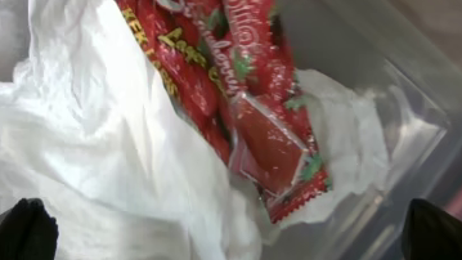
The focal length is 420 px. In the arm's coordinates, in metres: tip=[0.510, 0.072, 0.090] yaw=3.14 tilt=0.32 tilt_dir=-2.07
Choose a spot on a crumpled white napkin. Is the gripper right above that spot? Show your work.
Crumpled white napkin: at (102, 176)
Spot straight below the gripper: (204, 147)
Gap right in the image ≈ -0.036 m
Gap up in the image ≈ -0.013 m
Image right, in the arm's axes = (cos(yaw), sin(yaw)) = (cos(3.14), sin(3.14)) = (-1.000, 0.002)
Image up, in the arm's axes = (-sin(yaw), cos(yaw)) = (-0.002, -1.000)
Move = gap right · image right + gap up · image up = -0.036 · (-1.000, 0.002) + (-0.013) · (-0.002, -1.000) = (0.036, 0.013) m
Target = tip + move = (0.510, 0.072) + (0.036, 0.013) = (0.546, 0.085) m
Length of the move = √(0.036² + 0.013²) = 0.038 m
Lined up (within 0.02 m)? 0.038 ≥ 0.02, so no
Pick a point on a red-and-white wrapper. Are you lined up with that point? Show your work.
Red-and-white wrapper: at (229, 72)
Spot straight below the gripper: (204, 147)
Gap right in the image ≈ 0.009 m
Gap up in the image ≈ 0.026 m
Image right, in the arm's axes = (cos(yaw), sin(yaw)) = (cos(3.14), sin(3.14)) = (-1.000, 0.002)
Image up, in the arm's axes = (-sin(yaw), cos(yaw)) = (-0.002, -1.000)
Move = gap right · image right + gap up · image up = 0.009 · (-1.000, 0.002) + 0.026 · (-0.002, -1.000) = (-0.009, -0.026) m
Target = tip + move = (0.510, 0.072) + (-0.009, -0.026) = (0.501, 0.046) m
Length of the move = √((-0.009)² + (-0.026)²) = 0.028 m
Lined up (within 0.02 m)? 0.028 ≥ 0.02, so no
